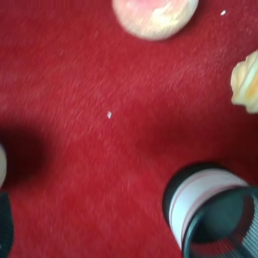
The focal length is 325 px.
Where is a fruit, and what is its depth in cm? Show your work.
Location: (156, 16)
Edges: (118, 20), (188, 20)
Apparent size = 188 - 118 = 70 px
Real size ≈ 5.7 cm
Distance = focal length * real size / apparent size = 325 * 5.7 / 70 = 26.5 cm
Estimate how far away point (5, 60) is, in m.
0.29
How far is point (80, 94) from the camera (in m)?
0.30
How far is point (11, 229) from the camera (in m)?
0.12
